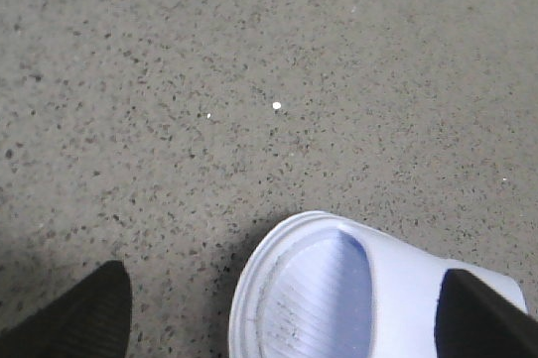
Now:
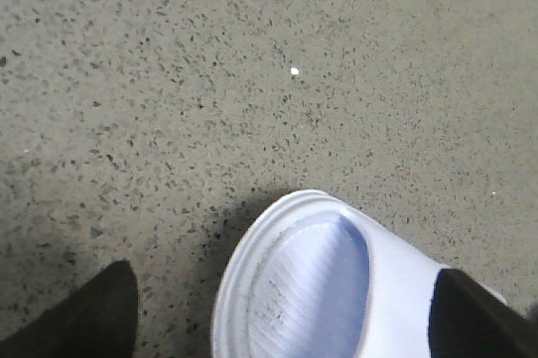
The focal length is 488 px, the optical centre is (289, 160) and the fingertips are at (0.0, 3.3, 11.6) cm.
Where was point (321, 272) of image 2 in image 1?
[331, 286]
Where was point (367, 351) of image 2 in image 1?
[379, 354]
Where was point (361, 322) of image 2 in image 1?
[370, 329]
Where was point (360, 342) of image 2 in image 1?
[371, 346]
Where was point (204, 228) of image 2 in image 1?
[214, 264]
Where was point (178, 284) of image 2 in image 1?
[196, 319]
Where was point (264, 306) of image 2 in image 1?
[277, 327]
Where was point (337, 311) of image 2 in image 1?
[355, 321]
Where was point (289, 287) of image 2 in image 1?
[300, 305]
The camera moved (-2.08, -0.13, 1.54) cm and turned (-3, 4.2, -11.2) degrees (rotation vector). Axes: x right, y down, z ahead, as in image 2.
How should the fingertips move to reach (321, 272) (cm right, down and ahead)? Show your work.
In image 1: (331, 286)
Lens distortion: small
Corrected for the turn = (331, 286) rotated by (3, -4.2, 11.2) degrees = (273, 261)
Disparity in x = 273 - 321 = -48 px
Pixels from centre = 273 - 289 = -16 px
Depth = (focal length × move right - pixels from centre × move ahead) / disparity = (488 × (-2.08) - (-16) × 1.54) / (-48) = (-1015.04 - (-24.64)) / (-48) = -990.4 / (-48) = 20.6 cm
Right of the camera = (x - centre x) × depth / focal length = (321 - 289) × 20.6 / 488 = 1.4 cm
Down from the camera = (y - centre y) × depth / focal length = (272 - 160) × 20.6 / 488 = 4.7 cm
From the fingertips = (right, down, depth) - fingertips = (1.4, 4.7, 20.6) - (0.0, 3.3, 11.6) = (1.4, 1.4, 9.0) cm
Between the fingers? no
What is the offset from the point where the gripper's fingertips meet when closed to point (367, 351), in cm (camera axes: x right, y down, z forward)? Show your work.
In image 1: (379, 354)
Lens distortion: small
Corrected for the turn = (379, 354) rotated by (3, -4.2, 11.2) degrees = (306, 334)
Disparity in x = 306 - 367 = -61 px
Pixels from centre = 306 - 289 = 17 px
Depth = (focal length × move right - pixels from centre × move ahead) / disparity = (488 × (-2.08) - 17 × 1.54) / (-61) = (-1015.04 - 26.18) / (-61) = -1041.22 / (-61) = 17.1 cm
Right of the camera = (x - centre x) × depth / focal length = (367 - 289) × 17.1 / 488 = 2.7 cm
Down from the camera = (y - centre y) × depth / focal length = (351 - 160) × 17.1 / 488 = 6.7 cm
From the fingertips = (right, down, depth) - fingertips = (2.7, 6.7, 17.1) - (0.0, 3.3, 11.6) = (2.7, 3.4, 5.5) cm
Between the fingers? no
